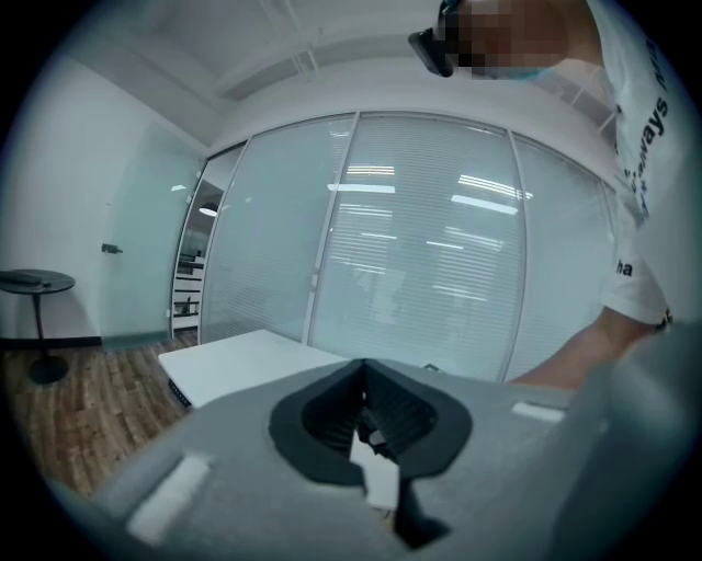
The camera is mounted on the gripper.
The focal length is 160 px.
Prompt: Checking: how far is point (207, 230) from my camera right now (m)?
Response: It's 2.729 m away.

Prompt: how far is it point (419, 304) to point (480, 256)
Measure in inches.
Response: The distance is about 15.2 in.

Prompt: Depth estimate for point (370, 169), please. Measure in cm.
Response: It's about 85.6 cm away.

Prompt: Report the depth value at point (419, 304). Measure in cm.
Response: About 71.7 cm.

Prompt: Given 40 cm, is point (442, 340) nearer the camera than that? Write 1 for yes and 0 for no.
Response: 0

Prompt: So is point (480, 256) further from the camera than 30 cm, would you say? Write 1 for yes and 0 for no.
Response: 1

